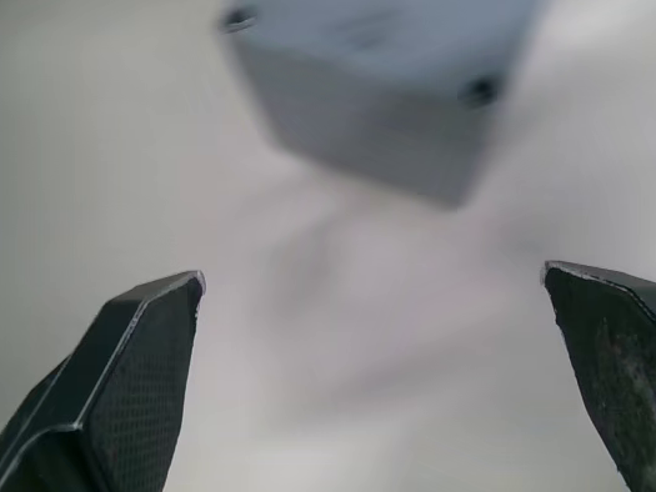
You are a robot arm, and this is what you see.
Prompt: Which is farther out, the surface at (321, 59) or the surface at (642, 448)?
Response: the surface at (321, 59)

Prompt: I'm trying to figure out if the surface at (556, 304) or the surface at (362, 377) is closer to the camera. Which?
Response: the surface at (556, 304)

Prompt: how much further is the surface at (345, 291) than the surface at (484, 24) from the cam
Roughly is fine.
Response: 4 cm

Prompt: What is the depth value of the surface at (169, 332)? Roughly is fine.
Response: 8 cm

Prompt: If you stretched a string from the surface at (362, 377) straight to the surface at (484, 24), how long would it be? Roughly is fine.
Response: 10 cm

Prompt: What's the length of the vector from the surface at (345, 291) to the surface at (556, 304)? Roughly is fine.
Response: 7 cm

